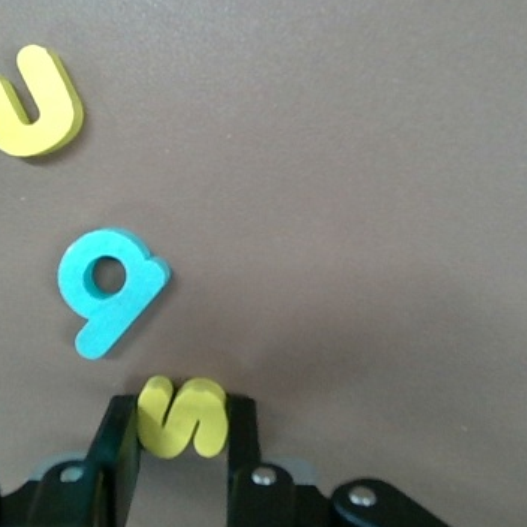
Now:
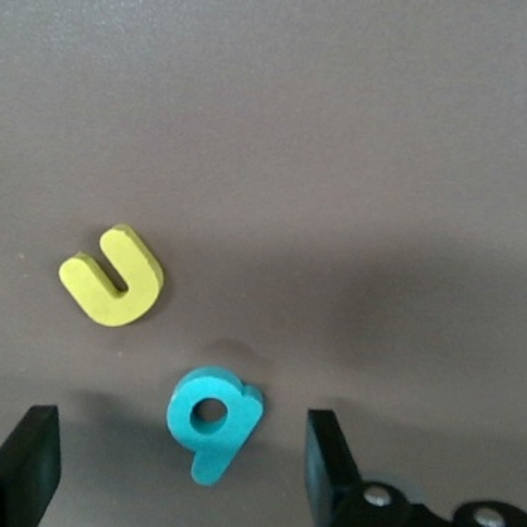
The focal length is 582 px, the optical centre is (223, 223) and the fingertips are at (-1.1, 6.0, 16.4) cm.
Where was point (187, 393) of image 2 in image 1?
[85, 247]
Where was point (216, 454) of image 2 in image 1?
[105, 323]
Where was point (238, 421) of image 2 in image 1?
[136, 289]
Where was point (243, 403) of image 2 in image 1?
[145, 268]
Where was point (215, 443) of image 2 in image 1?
[106, 310]
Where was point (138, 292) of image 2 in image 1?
[50, 123]
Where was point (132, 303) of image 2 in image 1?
[41, 133]
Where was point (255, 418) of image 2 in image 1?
[155, 288]
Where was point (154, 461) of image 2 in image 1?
[37, 322]
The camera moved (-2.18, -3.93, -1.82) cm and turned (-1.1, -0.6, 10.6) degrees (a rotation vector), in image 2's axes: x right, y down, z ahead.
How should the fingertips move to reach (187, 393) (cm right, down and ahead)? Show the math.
Same point in image 1: (85, 247)
Lens distortion: small
Without the rotation = (85, 247) rotated by (1.1, 0.6, -10.6) degrees = (97, 260)
Parallax in y = 260 - 393 = -133 px
Pixels from centre = 260 - 223 = 37 px
Depth = (focal length × move down - pixels from centre × move ahead) / parallax = (582 × (-3.93) - 37 × (-1.82)) / (-133) = (-2287.26 - (-67.34)) / (-133) = -2219.92 / (-133) = 16.7 cm
Right of the camera = (x - centre x) × depth / focal length = (187 - 223) × 16.7 / 582 = -1.0 cm
Down from the camera = (y - centre y) × depth / focal length = (393 - 223) × 16.7 / 582 = 4.9 cm
From the fingertips = (right, down, depth) - fingertips = (-1.0, 4.9, 16.7) - (-1.1, 6.0, 16.4) = (0.1, -1.1, 0.3) cm
Between the fingers? maybe
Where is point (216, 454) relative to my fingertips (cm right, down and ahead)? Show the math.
Same point in image 1: (105, 323)
Lens distortion: small
Without the rotation = (105, 323) rotated by (1.1, 0.6, -10.6) degrees = (131, 331)
Parallax in y = 331 - 454 = -123 px
Pixels from centre = 331 - 223 = 108 px
Depth = (focal length × move down - pixels from centre × move ahead) / parallax = (582 × (-3.93) - 108 × (-1.82)) / (-123) = (-2287.26 - (-196.56)) / (-123) = -2090.7 / (-123) = 17.0 cm
Right of the camera = (x - centre x) × depth / focal length = (216 - 223) × 17.0 / 582 = -0.2 cm
Down from the camera = (y - centre y) × depth / focal length = (454 - 223) × 17.0 / 582 = 6.7 cm
From the fingertips = (right, down, depth) - fingertips = (-0.2, 6.7, 17.0) - (-1.1, 6.0, 16.4) = (0.9, 0.7, 0.6) cm
Between the fingers? maybe
